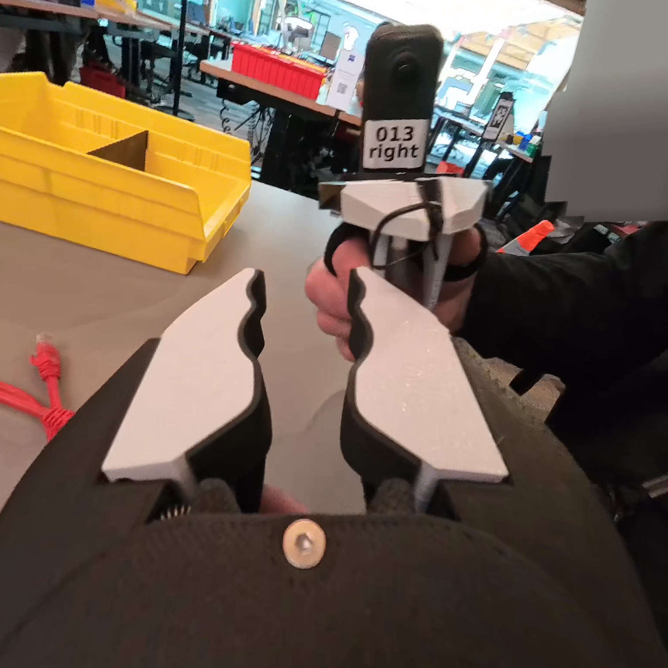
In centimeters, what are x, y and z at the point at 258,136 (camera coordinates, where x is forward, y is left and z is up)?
(320.4, 75.7, 196.5)

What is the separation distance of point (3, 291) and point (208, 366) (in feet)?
1.003

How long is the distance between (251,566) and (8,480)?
218 mm

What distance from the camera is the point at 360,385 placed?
8.0 centimetres

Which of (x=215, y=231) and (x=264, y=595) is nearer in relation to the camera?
(x=264, y=595)

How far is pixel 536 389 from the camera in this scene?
154.5 cm

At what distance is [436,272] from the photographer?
0.149 m

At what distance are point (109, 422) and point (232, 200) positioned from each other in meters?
0.400

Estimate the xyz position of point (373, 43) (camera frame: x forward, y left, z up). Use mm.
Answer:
(186, -22, 167)

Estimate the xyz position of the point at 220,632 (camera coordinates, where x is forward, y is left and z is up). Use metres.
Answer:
(0.044, 0.014, -0.035)

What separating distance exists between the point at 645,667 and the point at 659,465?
0.249 meters

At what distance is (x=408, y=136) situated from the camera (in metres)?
0.220

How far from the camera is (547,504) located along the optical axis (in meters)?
0.063

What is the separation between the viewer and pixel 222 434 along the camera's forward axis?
68mm

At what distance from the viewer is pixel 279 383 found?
29.9cm

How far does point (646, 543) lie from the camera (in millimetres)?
226

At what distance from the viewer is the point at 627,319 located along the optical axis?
0.313 metres

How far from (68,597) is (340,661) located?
1.35 inches

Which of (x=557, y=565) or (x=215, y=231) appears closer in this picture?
(x=557, y=565)

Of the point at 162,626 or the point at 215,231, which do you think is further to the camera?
the point at 215,231
